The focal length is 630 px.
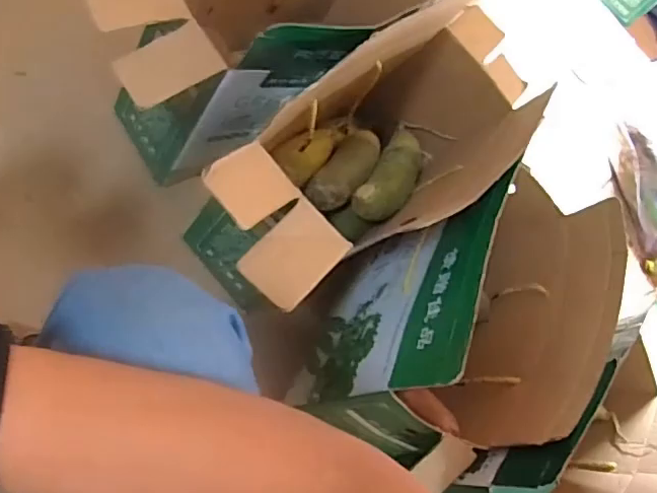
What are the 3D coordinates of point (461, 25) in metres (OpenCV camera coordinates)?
(0.182, -0.293, 0.777)

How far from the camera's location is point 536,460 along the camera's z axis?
1.812 ft

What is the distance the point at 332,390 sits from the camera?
666 mm

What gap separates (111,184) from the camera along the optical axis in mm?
784

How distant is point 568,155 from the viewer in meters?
1.273

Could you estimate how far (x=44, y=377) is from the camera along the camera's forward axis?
8.11 inches

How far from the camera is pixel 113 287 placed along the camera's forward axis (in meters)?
0.289

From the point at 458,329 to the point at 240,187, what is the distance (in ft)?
0.711

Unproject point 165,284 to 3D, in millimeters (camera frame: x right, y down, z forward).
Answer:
(-79, 18, 297)

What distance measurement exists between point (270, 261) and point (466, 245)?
0.186 m

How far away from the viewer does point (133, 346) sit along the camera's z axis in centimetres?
26.2

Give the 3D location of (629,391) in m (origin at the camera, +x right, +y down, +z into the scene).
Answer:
(0.426, 0.172, 0.780)

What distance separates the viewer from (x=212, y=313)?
11.80 inches

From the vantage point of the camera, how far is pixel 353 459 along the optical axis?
252 mm
